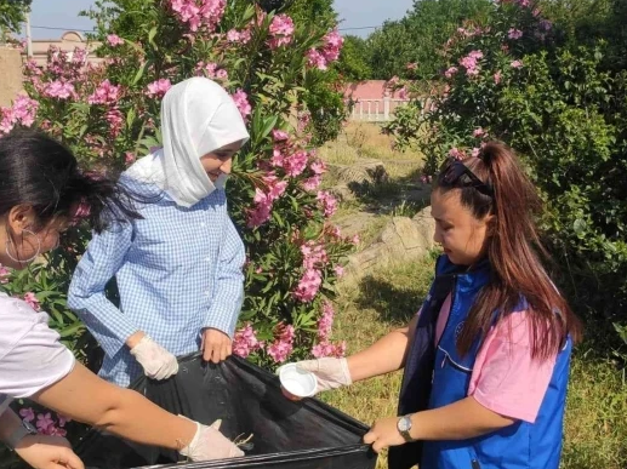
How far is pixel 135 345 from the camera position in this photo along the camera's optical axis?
193cm

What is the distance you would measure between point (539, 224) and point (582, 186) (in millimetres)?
331

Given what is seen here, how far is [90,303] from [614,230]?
9.50 ft

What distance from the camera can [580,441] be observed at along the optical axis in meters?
3.28

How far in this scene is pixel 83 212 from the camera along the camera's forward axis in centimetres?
154

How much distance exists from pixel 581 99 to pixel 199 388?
11.5 ft

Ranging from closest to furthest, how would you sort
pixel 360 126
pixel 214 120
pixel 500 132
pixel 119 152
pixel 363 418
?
pixel 214 120, pixel 119 152, pixel 363 418, pixel 500 132, pixel 360 126

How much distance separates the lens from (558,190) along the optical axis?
13.6 ft

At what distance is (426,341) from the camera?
5.64ft

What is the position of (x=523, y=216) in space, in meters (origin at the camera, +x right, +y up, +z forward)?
(0.45, 0.04, 1.51)

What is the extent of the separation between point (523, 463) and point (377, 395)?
226 centimetres

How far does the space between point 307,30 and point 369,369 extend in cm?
153

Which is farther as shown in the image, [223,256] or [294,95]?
[294,95]

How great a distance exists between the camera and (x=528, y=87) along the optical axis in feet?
15.5

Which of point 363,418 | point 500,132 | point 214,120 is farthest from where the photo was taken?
point 500,132

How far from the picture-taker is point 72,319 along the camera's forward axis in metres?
2.51

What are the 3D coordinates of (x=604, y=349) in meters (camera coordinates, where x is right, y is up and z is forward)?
(1.61, -0.64, 3.98)

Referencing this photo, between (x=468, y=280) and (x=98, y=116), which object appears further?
(x=98, y=116)

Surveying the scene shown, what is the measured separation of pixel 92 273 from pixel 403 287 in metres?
3.92

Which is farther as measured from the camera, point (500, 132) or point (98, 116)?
point (500, 132)

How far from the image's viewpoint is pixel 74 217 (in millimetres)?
1432

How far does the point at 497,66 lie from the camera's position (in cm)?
561

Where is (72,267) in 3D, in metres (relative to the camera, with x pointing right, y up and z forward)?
(-0.93, -0.13, 2.65)
